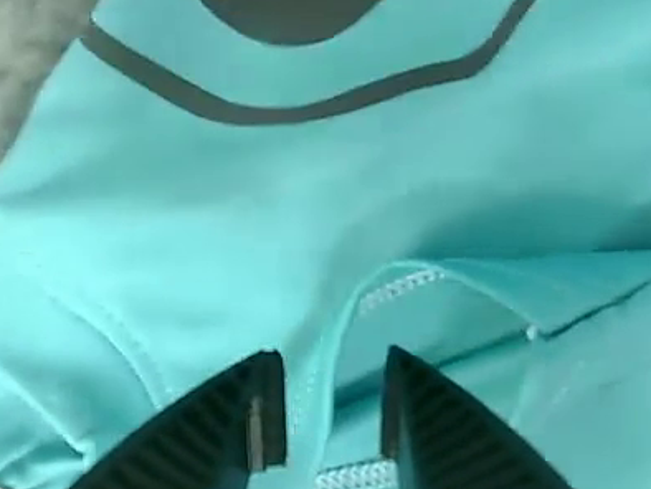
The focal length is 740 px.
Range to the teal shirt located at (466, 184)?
151 mm.
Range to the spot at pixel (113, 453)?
102 mm.
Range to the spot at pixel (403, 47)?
138 mm.
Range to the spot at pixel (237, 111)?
141 mm.
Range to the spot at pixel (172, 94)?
138 mm.
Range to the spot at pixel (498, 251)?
157 mm.
